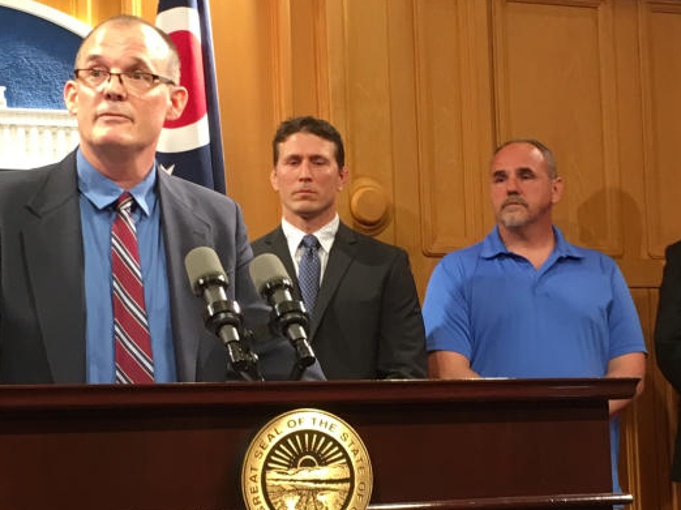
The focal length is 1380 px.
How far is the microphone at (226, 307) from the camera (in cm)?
195.7
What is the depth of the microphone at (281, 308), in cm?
202.7
